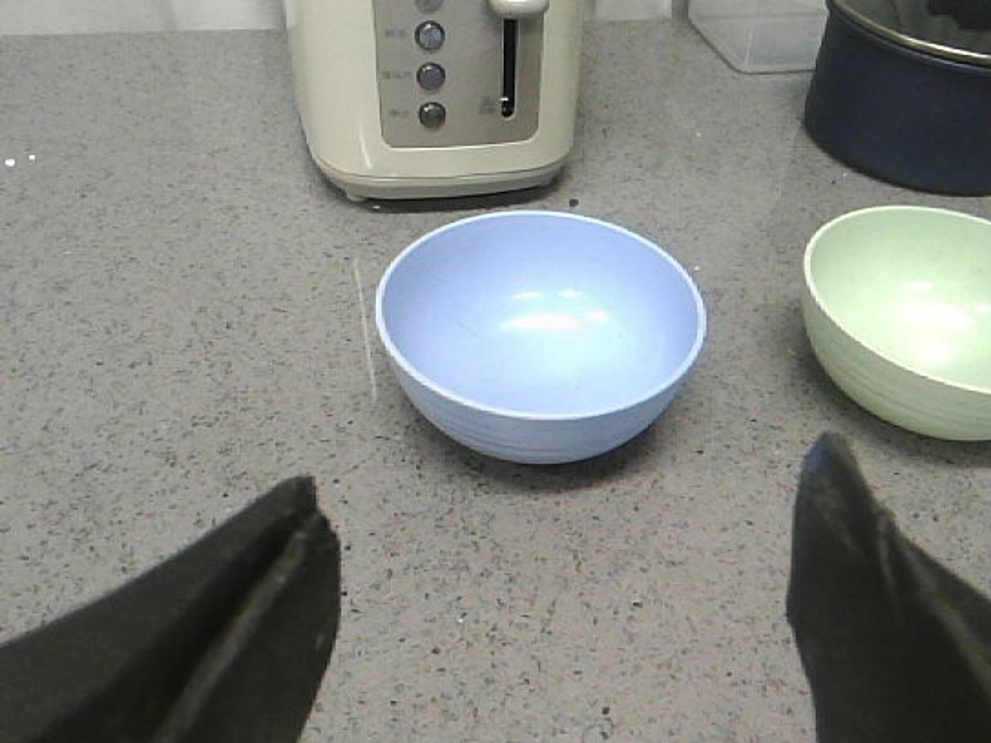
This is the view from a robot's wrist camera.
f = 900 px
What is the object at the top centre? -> It is a cream-coloured toaster.
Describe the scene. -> A light blue bowl and a pale green bowl sit empty on a speckled grey countertop. Behind them are a cream toaster, a clear container and a dark pot with a glass lid. Two dark gripper fingers reach in from the bottom corners.
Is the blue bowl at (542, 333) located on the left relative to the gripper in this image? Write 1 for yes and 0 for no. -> 1
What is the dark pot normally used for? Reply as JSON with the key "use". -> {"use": "cooking food"}
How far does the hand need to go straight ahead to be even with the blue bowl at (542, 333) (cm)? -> 29.4 cm.
